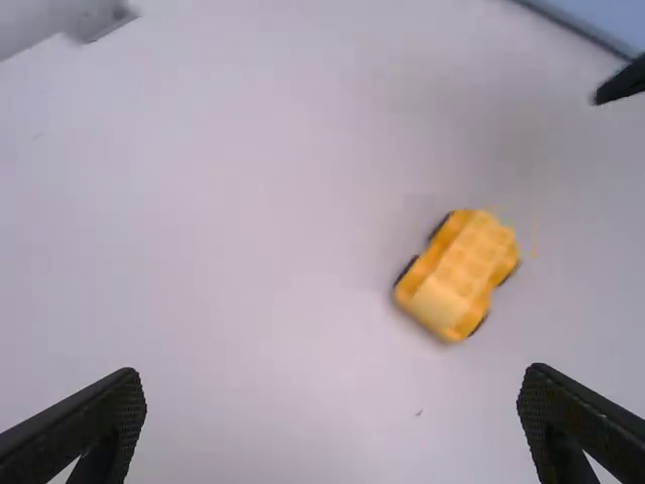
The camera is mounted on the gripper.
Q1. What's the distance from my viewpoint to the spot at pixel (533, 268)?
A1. 0.303 metres

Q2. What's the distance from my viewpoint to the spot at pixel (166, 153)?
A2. 0.312 metres

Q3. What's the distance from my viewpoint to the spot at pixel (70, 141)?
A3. 0.308 metres

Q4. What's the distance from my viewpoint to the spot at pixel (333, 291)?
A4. 0.277 metres

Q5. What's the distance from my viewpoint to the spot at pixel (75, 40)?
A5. 0.358 metres

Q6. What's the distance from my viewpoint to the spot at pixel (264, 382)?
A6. 0.246 metres

